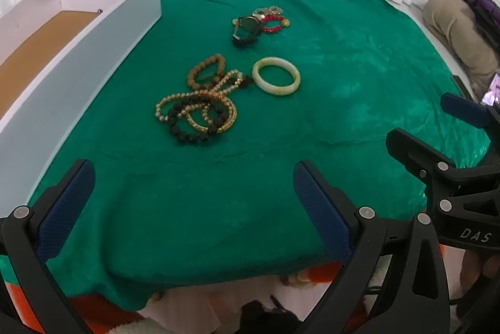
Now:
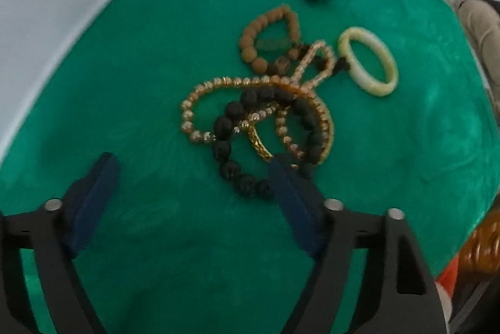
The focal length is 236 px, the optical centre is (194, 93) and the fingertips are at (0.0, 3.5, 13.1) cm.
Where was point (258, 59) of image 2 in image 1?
[195, 84]
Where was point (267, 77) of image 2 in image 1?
[197, 91]
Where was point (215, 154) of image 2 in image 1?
[169, 124]
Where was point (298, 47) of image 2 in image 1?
[220, 75]
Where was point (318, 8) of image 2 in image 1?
[244, 50]
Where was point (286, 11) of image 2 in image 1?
[218, 57]
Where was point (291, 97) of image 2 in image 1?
[207, 98]
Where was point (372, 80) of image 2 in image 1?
[274, 86]
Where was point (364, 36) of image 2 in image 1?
[276, 61]
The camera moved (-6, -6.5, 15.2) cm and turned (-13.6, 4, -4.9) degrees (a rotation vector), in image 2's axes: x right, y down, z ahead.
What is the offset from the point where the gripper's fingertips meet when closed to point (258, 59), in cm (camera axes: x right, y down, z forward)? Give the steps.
Same point in image 1: (195, 84)
Lens distortion: small
Corrected for the turn = (195, 84) rotated by (13.6, -4, 4.9) degrees = (181, 26)
Parallax in x = 181 − 258 = -77 px
Pixels from centre = 181 − 194 = -13 px
Depth = (focal length × move right − pixels from centre × move ahead) / parallax = (236 × (-6) − (-13) × 15.2) / (-77) = (-1416 − (-197.6)) / (-77) = -1218.4 / (-77) = 15.8 cm
Right of the camera ≈ 4.5 cm
Down from the camera ≈ -2.3 cm
From the fingertips = (right, down, depth) − fingertips = (4.5, -2.3, 15.8) − (0.0, 3.5, 13.1) = (4.5, -5.8, 2.7) cm
Between the fingers? no
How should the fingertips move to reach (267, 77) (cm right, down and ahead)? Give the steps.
Same point in image 1: (197, 91)
Lens distortion: small
Corrected for the turn = (197, 91) rotated by (13.6, -4, 4.9) degrees = (183, 33)
Parallax in x = 183 − 267 = -84 px
Pixels from centre = 183 − 194 = -11 px
Depth = (focal length × move right − pixels from centre × move ahead) / parallax = (236 × (-6) − (-11) × 15.2) / (-84) = (-1416 − (-167.2)) / (-84) = -1248.8 / (-84) = 14.9 cm
Right of the camera ≈ 4.8 cm
Down from the camera ≈ -1.1 cm
From the fingertips = (right, down, depth) − fingertips = (4.8, -1.1, 14.9) − (0.0, 3.5, 13.1) = (4.8, -4.6, 1.8) cm
Between the fingers? no
